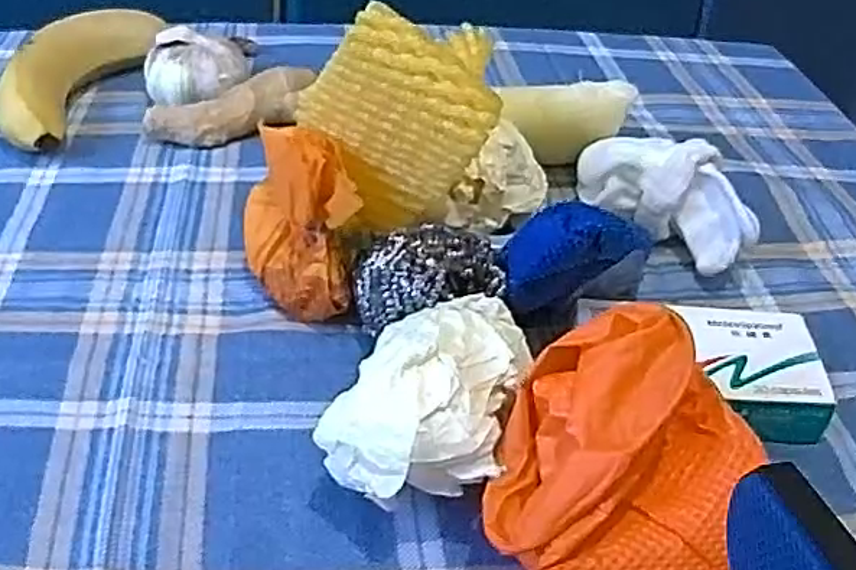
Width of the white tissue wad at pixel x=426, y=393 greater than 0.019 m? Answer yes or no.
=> yes
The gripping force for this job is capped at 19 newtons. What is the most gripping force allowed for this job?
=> The gripping force is limited to 19 newtons.
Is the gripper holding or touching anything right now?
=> No gripper can be clearly made out in view, so nothing is plainly being held.
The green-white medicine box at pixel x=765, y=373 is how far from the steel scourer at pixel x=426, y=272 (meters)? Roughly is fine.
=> about 0.12 m
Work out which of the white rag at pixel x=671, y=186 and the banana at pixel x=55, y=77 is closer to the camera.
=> the white rag
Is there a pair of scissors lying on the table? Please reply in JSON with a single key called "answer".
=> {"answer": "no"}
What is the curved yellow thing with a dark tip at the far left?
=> A banana
